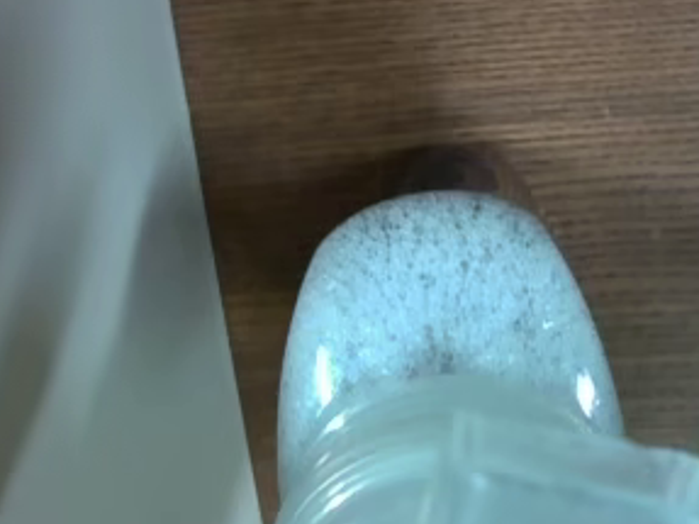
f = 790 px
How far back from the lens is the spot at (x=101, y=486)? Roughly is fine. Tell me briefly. Approximately 0.14 m.
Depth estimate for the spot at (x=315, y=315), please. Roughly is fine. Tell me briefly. Somewhere near 0.12 m.
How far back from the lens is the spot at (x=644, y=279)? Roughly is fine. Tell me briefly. Around 0.19 m.
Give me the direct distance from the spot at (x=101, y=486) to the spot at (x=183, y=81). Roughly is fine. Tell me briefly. approx 0.10 m
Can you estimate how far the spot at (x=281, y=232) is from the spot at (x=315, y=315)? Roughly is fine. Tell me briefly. Around 0.08 m.
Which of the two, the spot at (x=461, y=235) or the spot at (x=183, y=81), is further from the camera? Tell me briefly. My answer is the spot at (x=183, y=81).
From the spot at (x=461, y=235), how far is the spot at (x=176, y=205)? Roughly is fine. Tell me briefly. Approximately 0.09 m.
